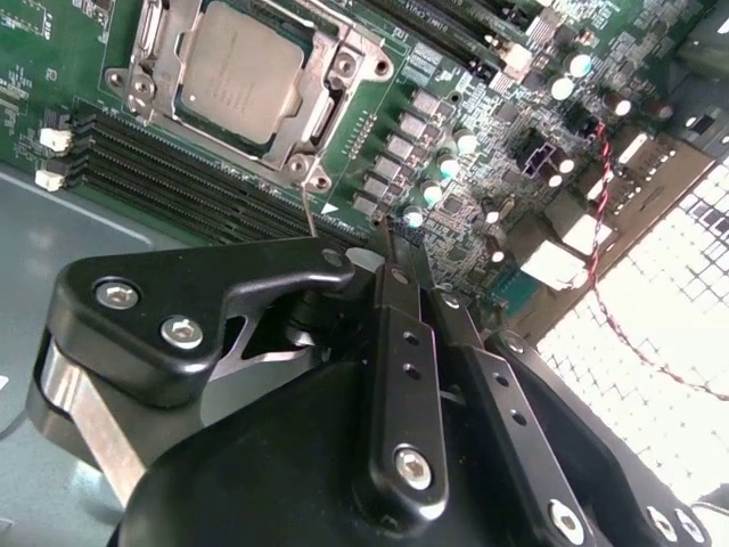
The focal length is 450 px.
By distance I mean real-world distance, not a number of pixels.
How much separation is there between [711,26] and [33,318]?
0.27 m

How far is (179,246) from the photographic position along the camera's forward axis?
226mm

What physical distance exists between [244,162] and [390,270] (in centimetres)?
11.0

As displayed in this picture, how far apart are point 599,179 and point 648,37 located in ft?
0.18

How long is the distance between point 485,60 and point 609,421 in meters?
0.14

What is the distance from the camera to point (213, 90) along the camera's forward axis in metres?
0.18

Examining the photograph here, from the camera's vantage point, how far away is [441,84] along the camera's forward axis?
18.1cm

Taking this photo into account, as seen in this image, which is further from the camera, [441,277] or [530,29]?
[441,277]

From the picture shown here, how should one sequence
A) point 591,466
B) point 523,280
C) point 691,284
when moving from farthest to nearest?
point 523,280 > point 691,284 > point 591,466

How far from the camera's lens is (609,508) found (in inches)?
3.20

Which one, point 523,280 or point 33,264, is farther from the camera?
point 523,280

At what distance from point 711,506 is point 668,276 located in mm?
75

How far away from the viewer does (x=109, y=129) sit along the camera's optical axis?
19.3 centimetres

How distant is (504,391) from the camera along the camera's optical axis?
0.288ft

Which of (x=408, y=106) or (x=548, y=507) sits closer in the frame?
(x=548, y=507)

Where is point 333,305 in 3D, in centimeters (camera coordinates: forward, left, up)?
(11.0, 0.7, -0.9)

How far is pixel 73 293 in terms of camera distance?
0.223 feet

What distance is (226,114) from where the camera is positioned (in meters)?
0.18

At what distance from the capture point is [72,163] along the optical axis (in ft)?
0.63

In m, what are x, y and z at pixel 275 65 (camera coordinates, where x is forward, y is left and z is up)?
(0.172, 0.034, 0.079)

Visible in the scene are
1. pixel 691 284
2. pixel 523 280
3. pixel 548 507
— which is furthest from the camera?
pixel 523 280

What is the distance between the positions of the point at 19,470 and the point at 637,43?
9.89 inches

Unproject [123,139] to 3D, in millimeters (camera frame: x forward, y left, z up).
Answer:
(196, 105, 58)
